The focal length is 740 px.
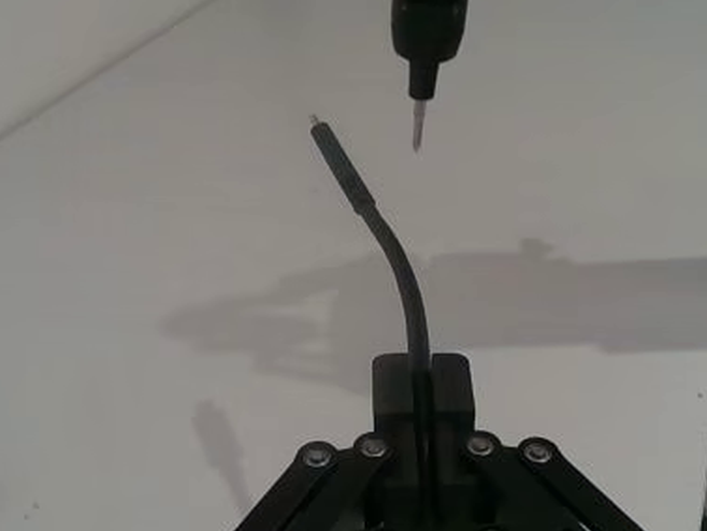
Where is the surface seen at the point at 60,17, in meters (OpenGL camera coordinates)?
(-0.248, 0.210, -0.659)

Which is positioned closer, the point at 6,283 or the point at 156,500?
the point at 156,500

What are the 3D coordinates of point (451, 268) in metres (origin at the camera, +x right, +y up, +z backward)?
(0.053, -0.002, -0.397)

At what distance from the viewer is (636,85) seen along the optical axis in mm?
547

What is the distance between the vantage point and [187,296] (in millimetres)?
402

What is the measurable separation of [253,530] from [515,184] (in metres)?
0.363

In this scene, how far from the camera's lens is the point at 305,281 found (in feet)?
1.335

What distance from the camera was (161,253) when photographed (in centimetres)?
44.1

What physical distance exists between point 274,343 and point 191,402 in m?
0.053

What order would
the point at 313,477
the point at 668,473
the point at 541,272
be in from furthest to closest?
the point at 541,272
the point at 668,473
the point at 313,477

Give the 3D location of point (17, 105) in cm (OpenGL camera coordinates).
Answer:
(-27.4, 13.0, -63.1)

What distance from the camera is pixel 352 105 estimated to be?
23.25 inches

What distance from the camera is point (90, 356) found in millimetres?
360

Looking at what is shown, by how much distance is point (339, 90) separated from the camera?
0.620m

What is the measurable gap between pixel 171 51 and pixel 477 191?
411mm

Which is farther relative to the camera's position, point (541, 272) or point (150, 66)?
point (150, 66)

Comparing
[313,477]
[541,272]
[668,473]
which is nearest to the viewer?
[313,477]

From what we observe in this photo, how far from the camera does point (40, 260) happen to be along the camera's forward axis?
17.20 inches

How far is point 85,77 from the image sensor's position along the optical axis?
0.698 metres

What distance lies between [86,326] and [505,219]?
23.6 cm

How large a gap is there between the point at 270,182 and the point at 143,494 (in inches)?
10.44

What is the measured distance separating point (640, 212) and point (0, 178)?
427 millimetres
